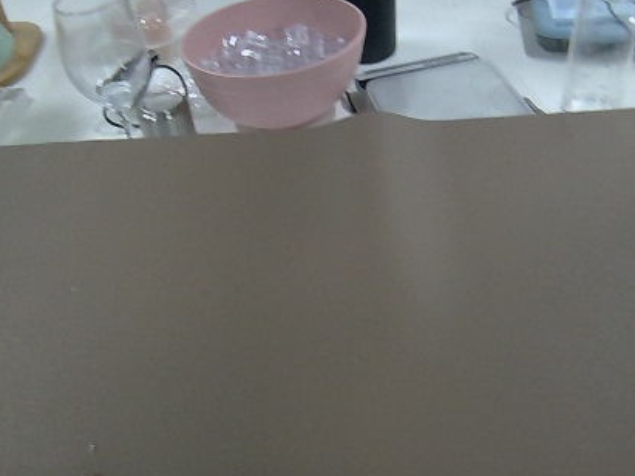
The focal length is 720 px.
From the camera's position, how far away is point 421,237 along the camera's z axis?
1.587ft

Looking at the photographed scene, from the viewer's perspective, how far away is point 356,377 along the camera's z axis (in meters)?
0.401

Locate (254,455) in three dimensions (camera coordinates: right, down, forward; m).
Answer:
(-0.033, 0.113, 0.370)

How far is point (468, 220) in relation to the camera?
0.492 m

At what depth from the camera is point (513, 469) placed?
1.141 feet

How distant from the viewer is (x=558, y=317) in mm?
418

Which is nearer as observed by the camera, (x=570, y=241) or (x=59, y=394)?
(x=59, y=394)

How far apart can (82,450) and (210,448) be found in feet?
0.233

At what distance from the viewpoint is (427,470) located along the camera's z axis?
0.352 m

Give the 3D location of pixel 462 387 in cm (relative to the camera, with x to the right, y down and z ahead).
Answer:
(7.9, 8.1, 38.8)

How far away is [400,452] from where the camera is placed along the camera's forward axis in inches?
14.26

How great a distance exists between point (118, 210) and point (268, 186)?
0.114 metres

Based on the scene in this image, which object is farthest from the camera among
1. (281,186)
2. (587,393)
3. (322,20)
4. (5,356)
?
(322,20)

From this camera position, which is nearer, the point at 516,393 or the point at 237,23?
the point at 516,393

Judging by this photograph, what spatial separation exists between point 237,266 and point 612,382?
0.241 m

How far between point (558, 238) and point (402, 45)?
517 mm

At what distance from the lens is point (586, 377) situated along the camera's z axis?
1.260 ft

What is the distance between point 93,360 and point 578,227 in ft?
1.050

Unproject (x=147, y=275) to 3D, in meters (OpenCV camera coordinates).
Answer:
(-0.115, 0.026, 0.484)

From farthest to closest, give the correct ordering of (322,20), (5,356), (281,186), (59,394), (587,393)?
1. (322,20)
2. (281,186)
3. (5,356)
4. (59,394)
5. (587,393)

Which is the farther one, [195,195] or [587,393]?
[195,195]

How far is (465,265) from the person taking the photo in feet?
1.505

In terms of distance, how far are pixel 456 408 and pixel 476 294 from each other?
0.086 metres
